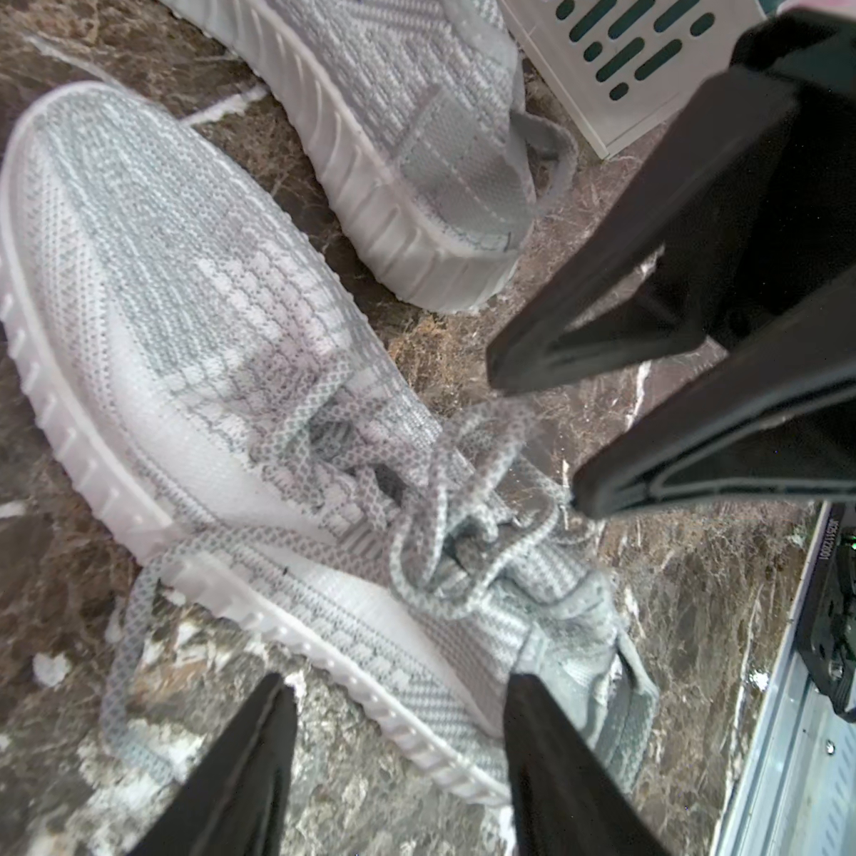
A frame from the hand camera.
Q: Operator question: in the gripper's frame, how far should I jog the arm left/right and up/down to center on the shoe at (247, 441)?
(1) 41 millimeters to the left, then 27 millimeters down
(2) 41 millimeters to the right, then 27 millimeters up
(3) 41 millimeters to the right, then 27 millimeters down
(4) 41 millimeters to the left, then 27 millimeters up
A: 4
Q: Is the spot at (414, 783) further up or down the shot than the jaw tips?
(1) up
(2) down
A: 2
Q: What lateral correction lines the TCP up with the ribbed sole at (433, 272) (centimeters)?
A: 1.2 centimeters to the right
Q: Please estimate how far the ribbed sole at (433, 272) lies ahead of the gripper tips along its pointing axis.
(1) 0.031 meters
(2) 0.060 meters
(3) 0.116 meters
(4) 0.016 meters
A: 3
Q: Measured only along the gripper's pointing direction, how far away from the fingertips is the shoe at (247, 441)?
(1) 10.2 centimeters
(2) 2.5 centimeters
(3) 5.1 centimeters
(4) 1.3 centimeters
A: 3
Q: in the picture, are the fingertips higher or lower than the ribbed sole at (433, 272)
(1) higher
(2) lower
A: 2
